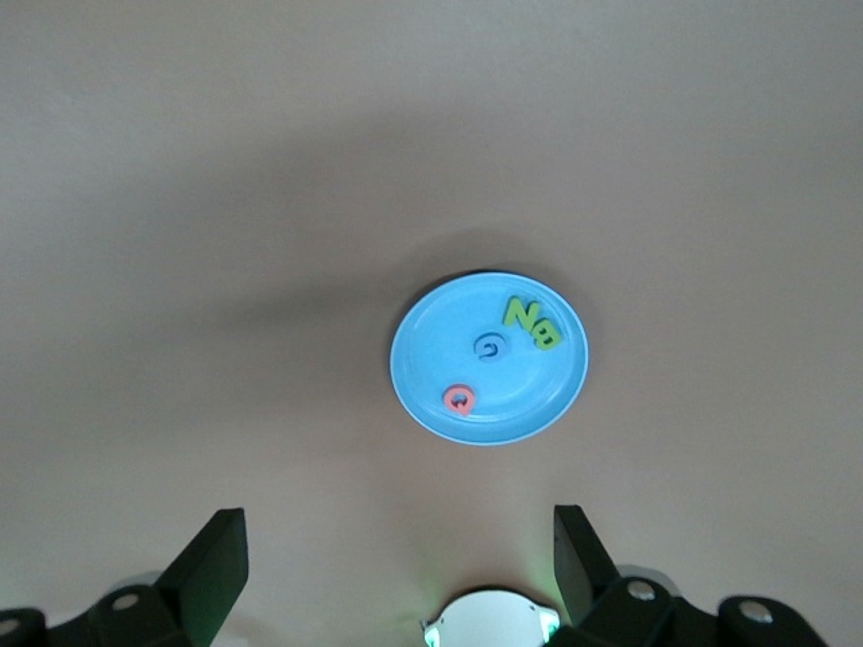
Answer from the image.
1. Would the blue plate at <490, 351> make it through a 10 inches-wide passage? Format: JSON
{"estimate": true}
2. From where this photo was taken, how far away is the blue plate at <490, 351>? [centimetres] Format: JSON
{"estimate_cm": 53.6}
